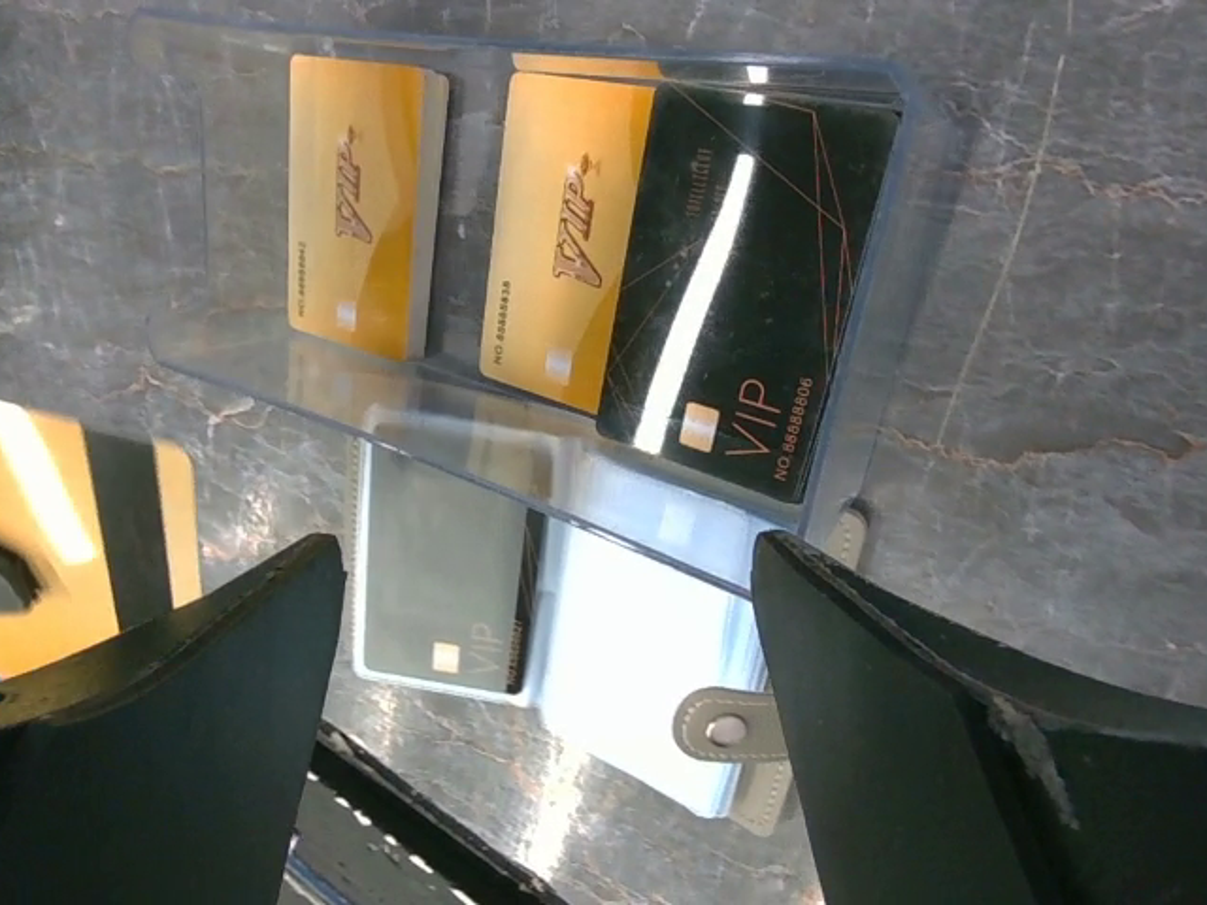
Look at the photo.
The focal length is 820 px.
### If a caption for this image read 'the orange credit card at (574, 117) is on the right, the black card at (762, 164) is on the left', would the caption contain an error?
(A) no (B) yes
B

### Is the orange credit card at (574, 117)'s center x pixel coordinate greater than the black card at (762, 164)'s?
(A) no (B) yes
A

